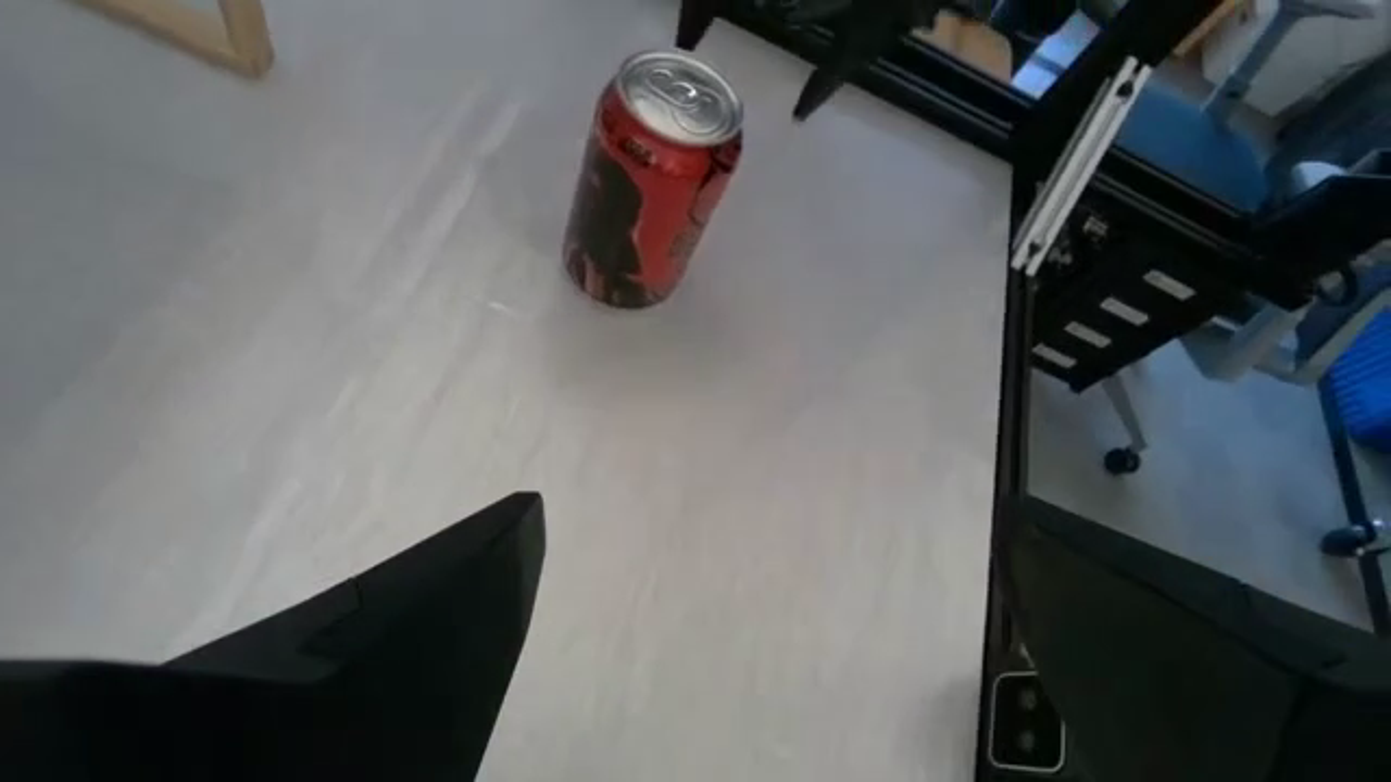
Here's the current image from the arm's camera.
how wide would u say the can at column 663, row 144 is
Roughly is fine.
0.06 meters
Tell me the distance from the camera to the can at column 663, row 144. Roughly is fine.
0.29 meters
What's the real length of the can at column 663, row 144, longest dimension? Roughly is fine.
0.13 meters
